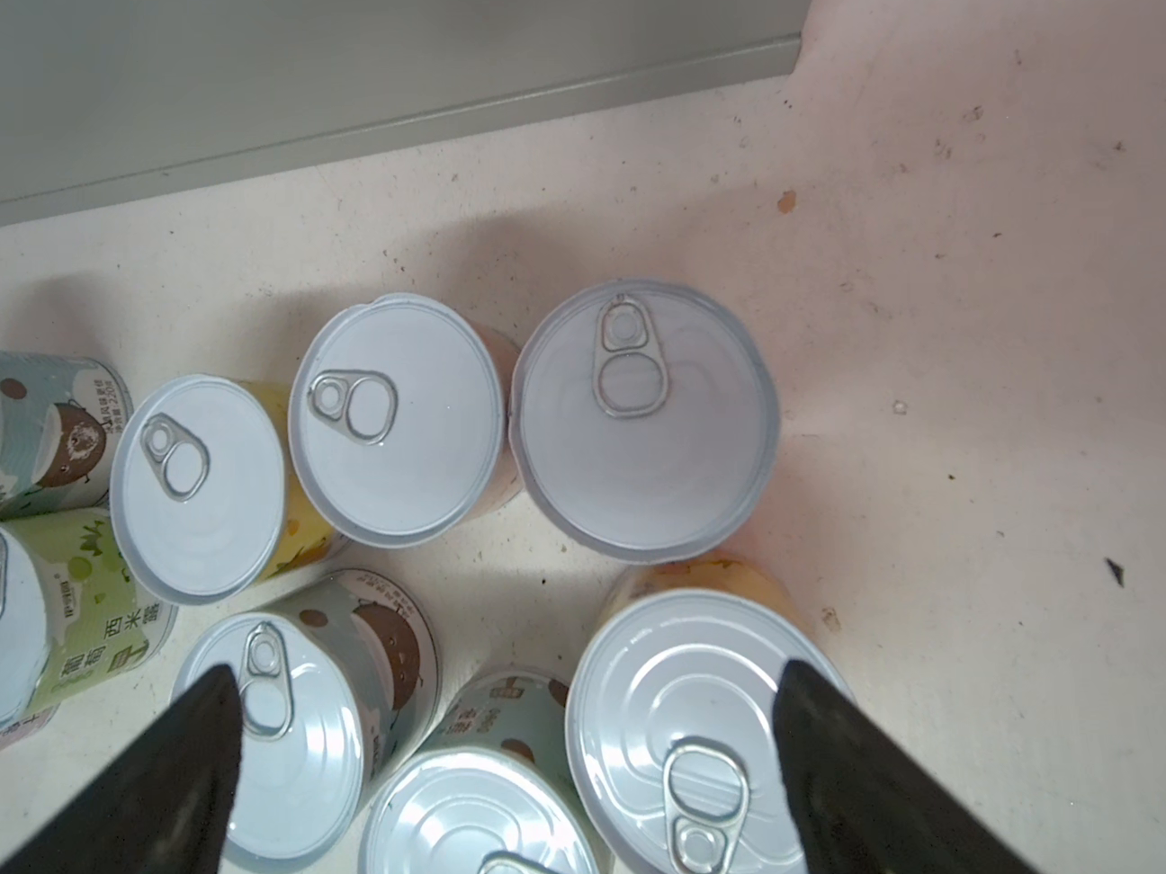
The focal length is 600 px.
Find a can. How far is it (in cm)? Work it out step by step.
Position in the image: (643, 426)
Edges: (512, 416), (778, 426)
Apparent span = sqrt((778 - 512)**2 + (426 - 416)**2) = 266 px
True span ~ 7.3 cm
Distance from the camera = focal length * true span / apparent span = 600 * 7.3 / 266 = 16.5 cm
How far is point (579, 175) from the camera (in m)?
0.24
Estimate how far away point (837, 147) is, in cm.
21.7
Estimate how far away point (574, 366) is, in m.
0.18
